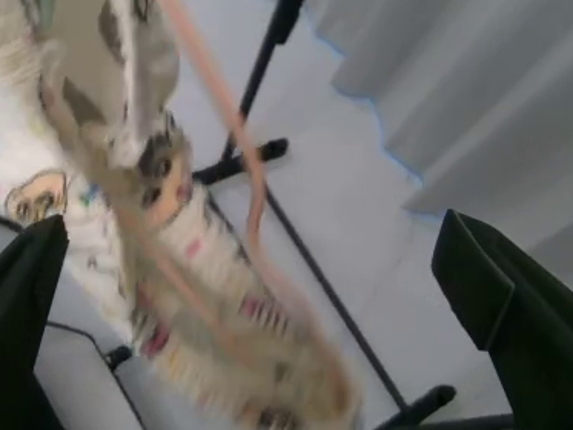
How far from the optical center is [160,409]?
3.154ft

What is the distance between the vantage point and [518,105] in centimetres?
125.4

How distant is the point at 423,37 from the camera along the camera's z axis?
53.68 inches

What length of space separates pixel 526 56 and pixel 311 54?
558 millimetres

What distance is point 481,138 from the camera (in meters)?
1.35

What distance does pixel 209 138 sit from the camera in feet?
4.18

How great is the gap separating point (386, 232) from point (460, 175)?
0.29 m

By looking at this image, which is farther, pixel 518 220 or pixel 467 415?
pixel 518 220

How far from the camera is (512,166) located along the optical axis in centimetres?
133.2

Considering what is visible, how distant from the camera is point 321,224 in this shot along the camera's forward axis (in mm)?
1259

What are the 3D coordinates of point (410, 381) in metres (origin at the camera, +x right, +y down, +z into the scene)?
(0.274, 0.376, 1.147)

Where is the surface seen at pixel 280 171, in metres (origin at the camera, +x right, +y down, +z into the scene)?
(-0.022, -0.110, 1.294)

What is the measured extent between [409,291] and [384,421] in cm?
31.7

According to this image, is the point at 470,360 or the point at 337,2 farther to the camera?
the point at 337,2

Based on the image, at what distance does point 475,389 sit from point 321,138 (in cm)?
71.6

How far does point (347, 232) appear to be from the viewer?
1.27 metres

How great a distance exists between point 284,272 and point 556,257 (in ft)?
2.29

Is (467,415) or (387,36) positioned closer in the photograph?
(467,415)

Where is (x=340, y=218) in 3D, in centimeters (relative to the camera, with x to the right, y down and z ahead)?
(12.8, 1.2, 128.1)

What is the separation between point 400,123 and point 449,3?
12.76 inches

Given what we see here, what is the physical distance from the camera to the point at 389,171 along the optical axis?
1387 millimetres
